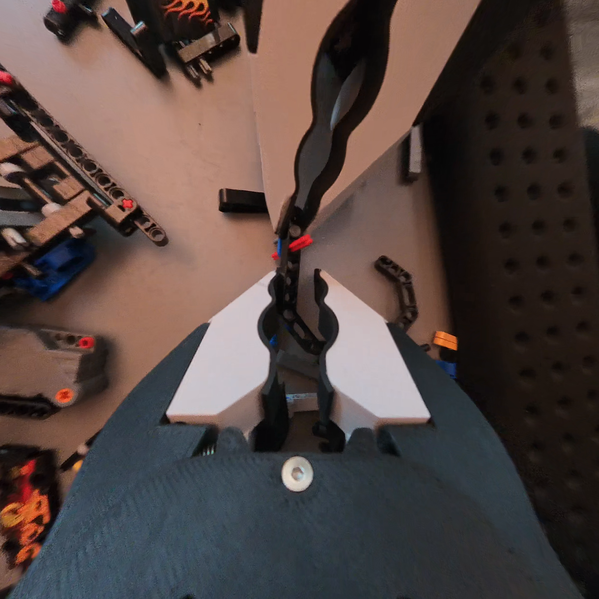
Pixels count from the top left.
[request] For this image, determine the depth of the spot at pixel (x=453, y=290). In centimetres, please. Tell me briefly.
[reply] Looks like 16.0 cm.
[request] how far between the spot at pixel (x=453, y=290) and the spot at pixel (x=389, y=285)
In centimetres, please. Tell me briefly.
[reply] Looks like 4.0 cm.
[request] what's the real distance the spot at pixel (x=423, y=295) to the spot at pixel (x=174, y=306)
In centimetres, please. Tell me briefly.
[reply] Around 15.6 cm.
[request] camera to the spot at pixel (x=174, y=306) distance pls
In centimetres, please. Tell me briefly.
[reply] 14.7 cm, roughly.
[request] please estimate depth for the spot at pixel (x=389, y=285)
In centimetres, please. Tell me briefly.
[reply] 16.2 cm.
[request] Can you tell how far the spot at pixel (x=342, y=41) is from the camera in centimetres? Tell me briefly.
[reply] About 14.9 cm.
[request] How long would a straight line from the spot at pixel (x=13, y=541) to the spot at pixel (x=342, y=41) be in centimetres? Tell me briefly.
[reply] About 32.8 cm, straight-line.
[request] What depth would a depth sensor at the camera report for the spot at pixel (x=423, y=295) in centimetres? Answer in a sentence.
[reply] That's 16.5 cm.
